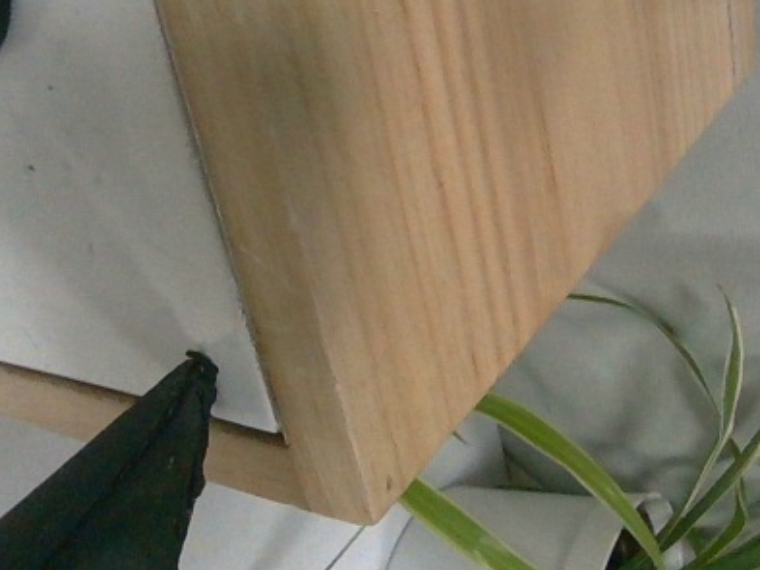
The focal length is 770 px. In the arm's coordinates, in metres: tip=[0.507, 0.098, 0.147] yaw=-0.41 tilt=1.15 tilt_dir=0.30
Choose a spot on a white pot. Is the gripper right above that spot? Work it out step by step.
White pot: at (627, 538)
Spot straight below the gripper: (446, 365)
Gap right in the image ≈ 0.321 m
Gap up in the image ≈ -0.121 m
Image right, in the arm's axes = (cos(yaw), sin(yaw)) = (cos(-0.41), sin(-0.41)) = (0.917, -0.399)
Image up, in the arm's axes = (-sin(yaw), cos(yaw)) = (0.399, 0.917)
Move = gap right · image right + gap up · image up = 0.321 · (0.917, -0.399) + (-0.121) · (0.399, 0.917) = (0.246, -0.239) m
New position = tip + move = (0.507, 0.098) + (0.246, -0.239) = (0.753, -0.141) m
Distance to move = √(0.246² + (-0.239)²) = 0.343 m
Lined up (within 0.02 m)? 0.343 ≥ 0.02, so no
